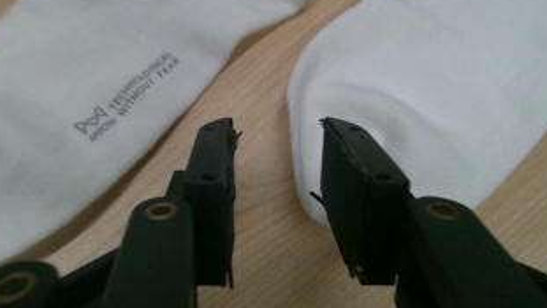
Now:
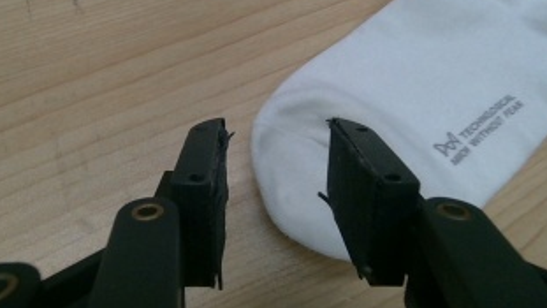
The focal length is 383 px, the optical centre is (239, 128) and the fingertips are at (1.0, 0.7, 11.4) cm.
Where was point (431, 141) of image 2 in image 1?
[73, 121]
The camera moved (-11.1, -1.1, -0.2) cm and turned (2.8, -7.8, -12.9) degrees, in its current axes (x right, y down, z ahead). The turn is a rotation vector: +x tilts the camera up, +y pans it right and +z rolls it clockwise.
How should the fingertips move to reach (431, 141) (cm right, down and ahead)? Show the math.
Same point in image 1: (73, 121)
Lens distortion: small
Without the rotation = (73, 121) rotated by (-2.8, 7.8, 12.9) degrees = (135, 110)
Parallax in x = 135 - 431 = -296 px
Pixels from centre = 135 - 239 = -104 px
Depth = (focal length × move right - pixels from centre × move ahead) / parallax = (383 × (-11.1) - (-104) × (-0.2)) / (-296) = (-4251.3 - 20.8) / (-296) = -4272.1 / (-296) = 14.4 cm
Right of the camera = (x - centre x) × depth / focal length = (431 - 239) × 14.4 / 383 = 7.2 cm
Down from the camera = (y - centre y) × depth / focal length = (141 - 128) × 14.4 / 383 = 0.5 cm
Offset = (right, down, depth) - fingertips = (7.2, 0.5, 14.4) - (1.0, 0.7, 11.4) = (6.2, -0.2, 3.0) cm
Is that point where the fingertips would close? no
